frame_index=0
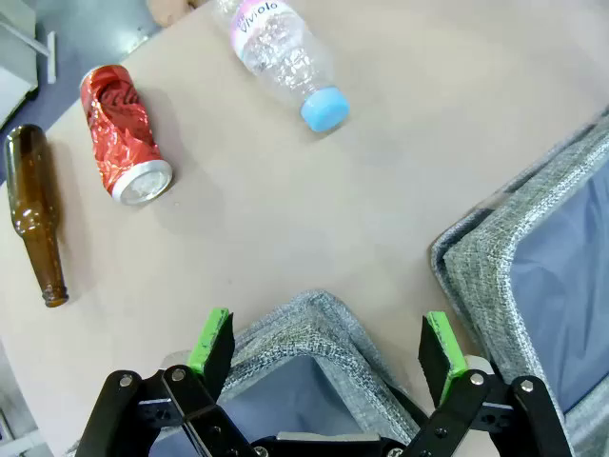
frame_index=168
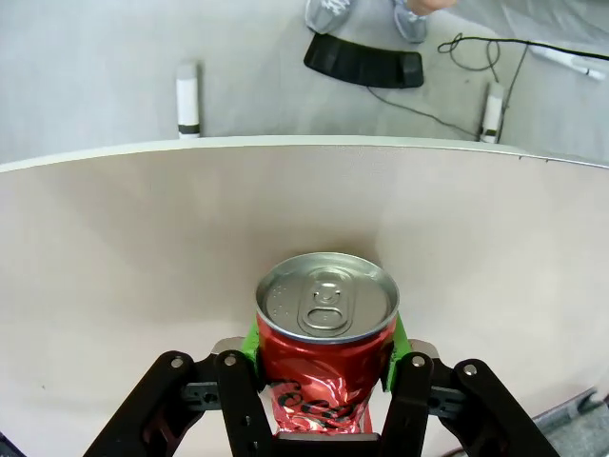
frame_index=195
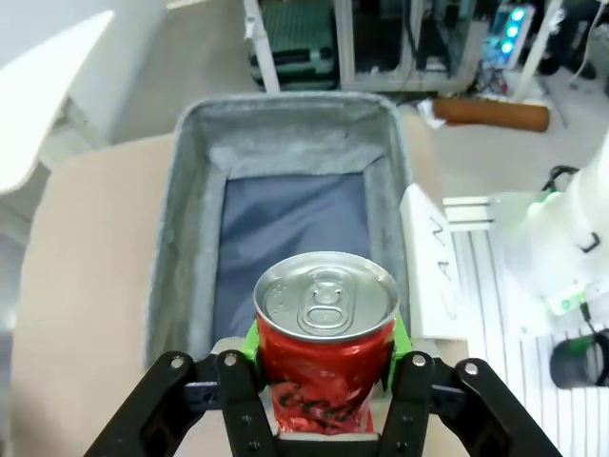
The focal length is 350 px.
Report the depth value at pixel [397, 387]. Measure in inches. 3.6 in
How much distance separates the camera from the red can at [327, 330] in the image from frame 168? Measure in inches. 4.3 in
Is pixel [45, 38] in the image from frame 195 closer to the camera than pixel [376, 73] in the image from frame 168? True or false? false
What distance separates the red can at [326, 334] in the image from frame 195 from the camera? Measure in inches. 4.3 in
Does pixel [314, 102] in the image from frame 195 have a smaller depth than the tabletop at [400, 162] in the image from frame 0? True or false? false
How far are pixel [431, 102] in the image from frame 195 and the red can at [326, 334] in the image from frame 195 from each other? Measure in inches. 64.2 in
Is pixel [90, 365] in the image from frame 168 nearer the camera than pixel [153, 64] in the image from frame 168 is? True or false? true
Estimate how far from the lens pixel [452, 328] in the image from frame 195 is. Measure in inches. 10.4 in
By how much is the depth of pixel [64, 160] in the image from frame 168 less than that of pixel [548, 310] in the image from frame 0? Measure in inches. 4.0 in
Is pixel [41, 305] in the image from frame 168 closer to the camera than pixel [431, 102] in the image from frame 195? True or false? true
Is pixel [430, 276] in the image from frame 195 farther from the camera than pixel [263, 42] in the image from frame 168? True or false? false
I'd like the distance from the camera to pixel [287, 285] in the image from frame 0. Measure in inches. 9.8 in
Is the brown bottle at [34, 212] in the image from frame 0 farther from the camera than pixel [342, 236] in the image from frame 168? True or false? true
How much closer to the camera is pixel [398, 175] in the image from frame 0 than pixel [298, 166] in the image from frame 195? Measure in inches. 6.0 in
